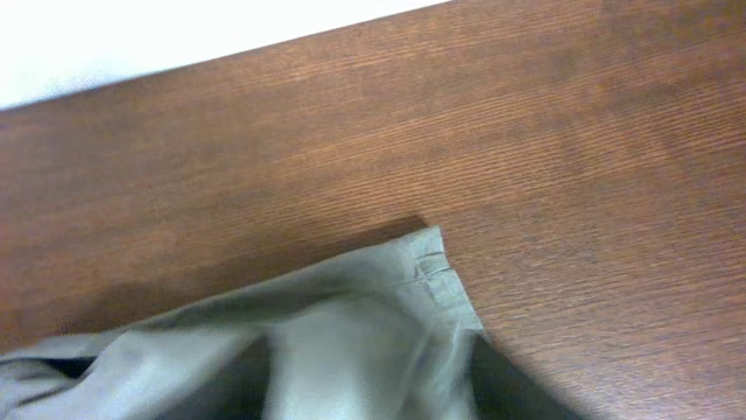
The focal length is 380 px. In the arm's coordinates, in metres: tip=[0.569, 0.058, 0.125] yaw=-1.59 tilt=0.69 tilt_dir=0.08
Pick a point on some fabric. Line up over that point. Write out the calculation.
Fabric: pixel (338, 342)
Spot straight below the gripper: (387, 325)
Gap right in the picture: about -0.027 m
Gap up in the picture: about -0.009 m
Picture right, in the arm's axes = (cos(yaw), sin(yaw)) = (cos(-1.59), sin(-1.59)) = (-0.019, -1.000)
Picture up, in the arm's axes = (-sin(yaw), cos(yaw)) = (1.000, -0.019)
Move = gap right * picture right + gap up * picture up = -0.027 * (-0.019, -1.000) + (-0.009) * (1.000, -0.019) = (-0.008, 0.027) m
New position = tip + move = (0.569, 0.058) + (-0.008, 0.027) = (0.561, 0.085) m
Distance to move = sqrt((-0.008)^2 + 0.027^2) = 0.028 m
Already lined up (within 0.02 m)? 0.028 >= 0.02, so no
